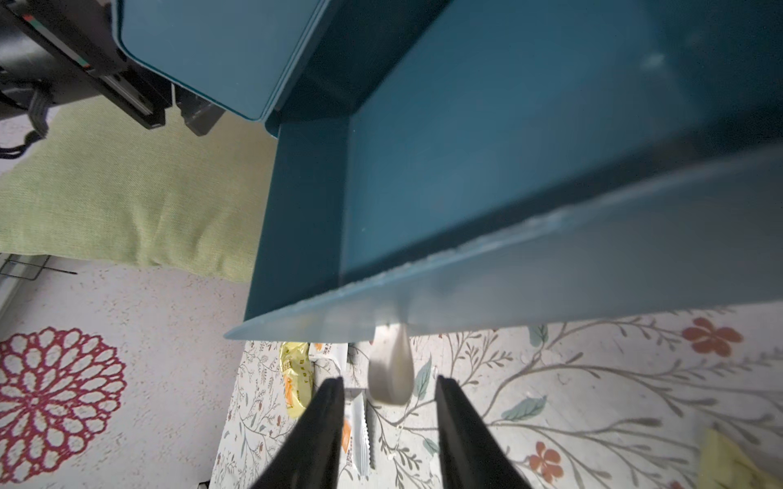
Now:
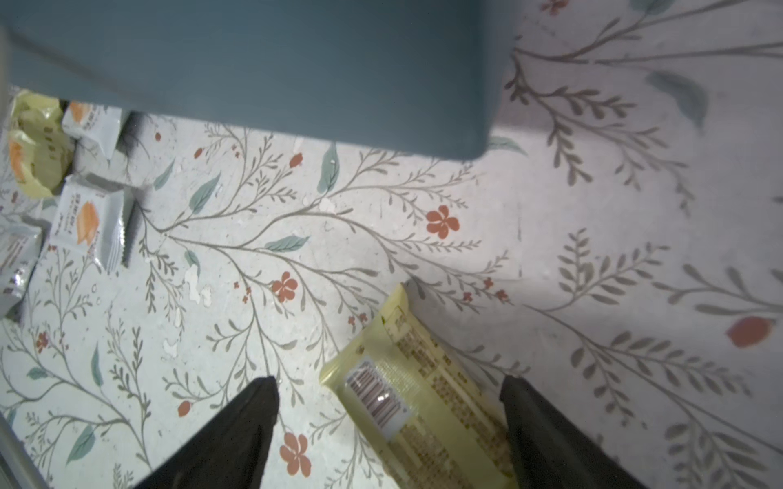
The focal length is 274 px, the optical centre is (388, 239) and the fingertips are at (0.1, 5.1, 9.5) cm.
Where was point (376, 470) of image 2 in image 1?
out of view
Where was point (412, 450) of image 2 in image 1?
out of view
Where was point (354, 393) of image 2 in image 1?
out of view
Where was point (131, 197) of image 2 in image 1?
[364, 397]
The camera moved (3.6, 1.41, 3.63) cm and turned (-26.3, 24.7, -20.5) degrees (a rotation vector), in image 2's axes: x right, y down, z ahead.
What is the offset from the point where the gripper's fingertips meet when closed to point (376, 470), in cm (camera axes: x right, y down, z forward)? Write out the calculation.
Same point in image 1: out of view, so can't triangulate
Estimated depth ~ 11.8 cm
Right of the camera ~ -0.5 cm
Down from the camera ~ 9.3 cm
From the fingertips = (right, down, depth) - fingertips = (-0.5, 9.3, 11.8) - (0.1, 5.1, 9.5) = (-0.6, 4.2, 2.3) cm
Is that point where the fingertips would close? no
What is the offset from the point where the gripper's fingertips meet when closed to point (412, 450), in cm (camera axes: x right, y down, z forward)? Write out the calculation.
Same point in image 1: out of view, so can't triangulate
Estimated depth ~ 9.6 cm
Right of the camera ~ 0.9 cm
Down from the camera ~ 6.9 cm
From the fingertips = (right, down, depth) - fingertips = (0.9, 6.9, 9.6) - (0.1, 5.1, 9.5) = (0.8, 1.8, 0.1) cm
Is that point where the fingertips would close? maybe
